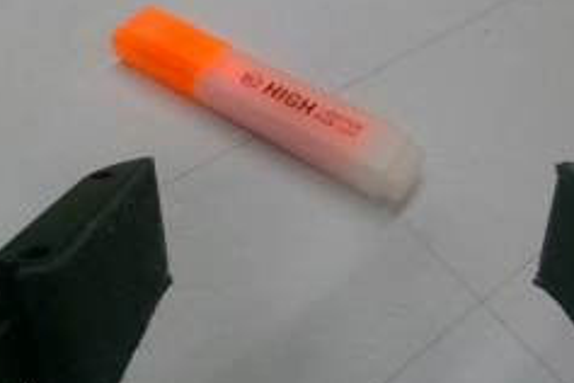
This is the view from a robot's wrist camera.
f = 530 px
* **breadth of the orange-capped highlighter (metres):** 0.022
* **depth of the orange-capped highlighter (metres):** 0.171
